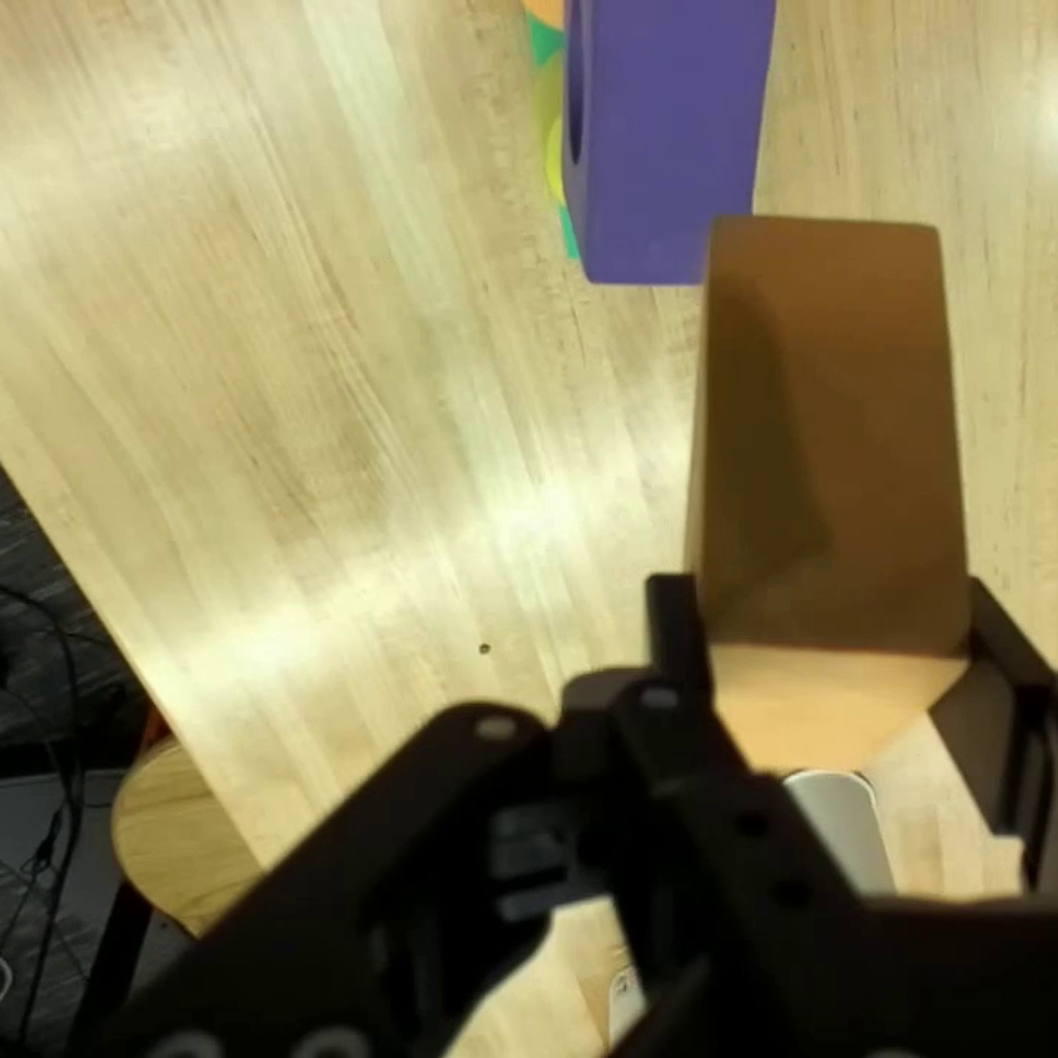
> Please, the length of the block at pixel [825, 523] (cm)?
close to 9.3 cm
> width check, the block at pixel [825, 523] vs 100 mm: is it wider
no
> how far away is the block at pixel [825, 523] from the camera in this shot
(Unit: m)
Roughly 0.158 m from the viewpoint.
